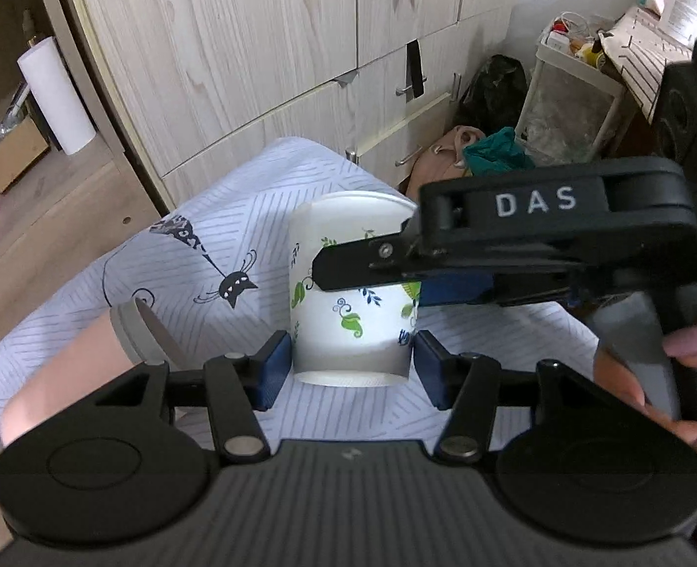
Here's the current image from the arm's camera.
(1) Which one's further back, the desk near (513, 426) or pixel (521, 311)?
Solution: pixel (521, 311)
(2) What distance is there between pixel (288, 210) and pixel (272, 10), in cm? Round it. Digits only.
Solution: 33
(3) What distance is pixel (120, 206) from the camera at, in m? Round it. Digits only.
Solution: 0.44
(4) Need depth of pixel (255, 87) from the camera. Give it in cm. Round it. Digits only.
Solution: 45
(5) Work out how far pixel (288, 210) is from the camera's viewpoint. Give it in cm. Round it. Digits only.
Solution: 24
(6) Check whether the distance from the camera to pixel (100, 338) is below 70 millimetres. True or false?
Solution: false
